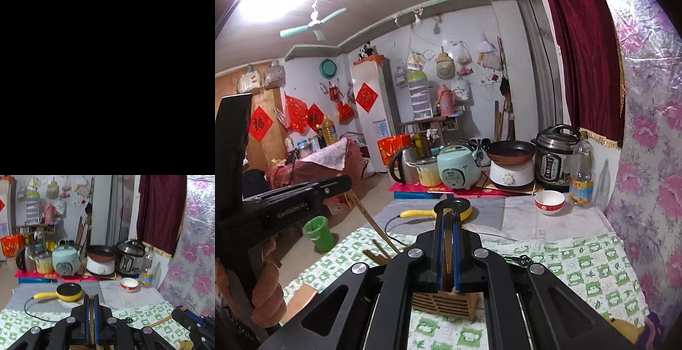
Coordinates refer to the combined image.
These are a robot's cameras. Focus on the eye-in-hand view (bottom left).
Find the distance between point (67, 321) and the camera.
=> 72 millimetres, roughly.
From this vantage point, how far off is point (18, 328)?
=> Roughly 320 millimetres from the viewpoint.
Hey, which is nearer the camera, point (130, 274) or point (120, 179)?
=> Point (130, 274) is closest.
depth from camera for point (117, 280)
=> It's roughly 874 millimetres from the lens.
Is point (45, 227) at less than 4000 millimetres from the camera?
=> Yes.
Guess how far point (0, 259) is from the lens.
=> 1653 millimetres from the camera.
